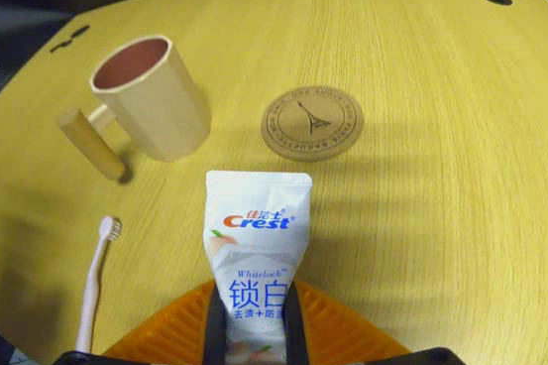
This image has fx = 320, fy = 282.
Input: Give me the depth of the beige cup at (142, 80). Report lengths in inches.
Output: 8 inches
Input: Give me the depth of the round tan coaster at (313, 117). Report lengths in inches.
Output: 10 inches
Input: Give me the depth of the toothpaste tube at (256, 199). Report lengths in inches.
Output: 6 inches
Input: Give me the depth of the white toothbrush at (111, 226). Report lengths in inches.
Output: 9 inches
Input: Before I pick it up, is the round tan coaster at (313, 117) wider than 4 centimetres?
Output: yes
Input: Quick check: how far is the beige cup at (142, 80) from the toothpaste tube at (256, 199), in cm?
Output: 13 centimetres
